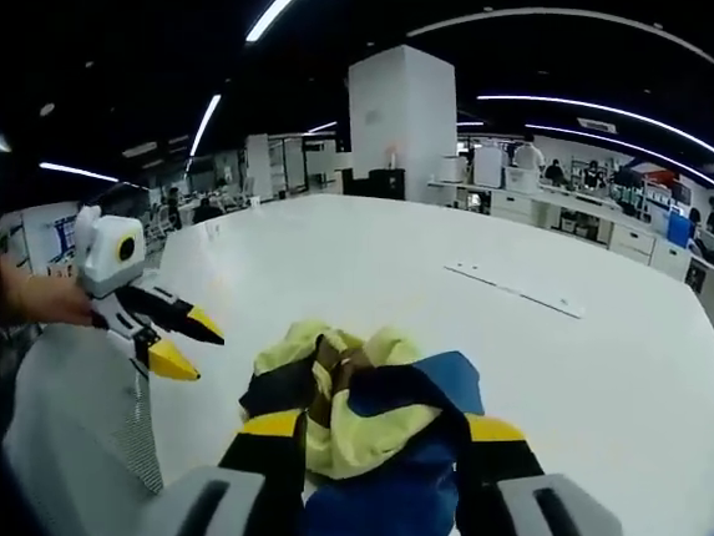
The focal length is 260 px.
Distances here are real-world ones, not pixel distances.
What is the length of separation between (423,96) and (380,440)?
3289 mm

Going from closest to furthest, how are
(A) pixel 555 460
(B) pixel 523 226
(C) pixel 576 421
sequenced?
1. (A) pixel 555 460
2. (C) pixel 576 421
3. (B) pixel 523 226

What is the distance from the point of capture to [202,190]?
4972 millimetres

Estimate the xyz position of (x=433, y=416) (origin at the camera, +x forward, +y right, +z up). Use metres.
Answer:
(0.146, 0.049, -0.096)

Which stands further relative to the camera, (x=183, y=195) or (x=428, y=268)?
(x=183, y=195)

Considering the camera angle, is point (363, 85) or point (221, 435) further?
point (363, 85)

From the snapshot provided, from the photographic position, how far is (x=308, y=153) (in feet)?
18.40

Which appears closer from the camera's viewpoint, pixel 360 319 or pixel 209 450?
pixel 209 450

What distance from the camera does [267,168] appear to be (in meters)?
5.48

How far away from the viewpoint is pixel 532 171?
1808 mm

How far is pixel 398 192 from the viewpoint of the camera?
8.904 feet

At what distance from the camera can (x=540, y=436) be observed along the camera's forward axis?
158 millimetres

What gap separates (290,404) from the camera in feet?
0.64

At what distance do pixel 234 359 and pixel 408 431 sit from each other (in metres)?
0.26

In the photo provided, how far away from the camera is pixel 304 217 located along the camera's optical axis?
42.80 inches

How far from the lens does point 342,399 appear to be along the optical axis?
168 mm

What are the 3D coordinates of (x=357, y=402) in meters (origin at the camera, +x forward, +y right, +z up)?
(0.179, -0.001, -0.100)

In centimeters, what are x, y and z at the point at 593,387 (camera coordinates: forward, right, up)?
(18.6, 27.2, -13.1)

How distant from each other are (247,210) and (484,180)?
2026 mm

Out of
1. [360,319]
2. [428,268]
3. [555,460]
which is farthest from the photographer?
[428,268]

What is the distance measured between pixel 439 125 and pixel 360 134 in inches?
39.07

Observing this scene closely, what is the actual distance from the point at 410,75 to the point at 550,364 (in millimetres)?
3170

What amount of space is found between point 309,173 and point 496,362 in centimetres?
609.2
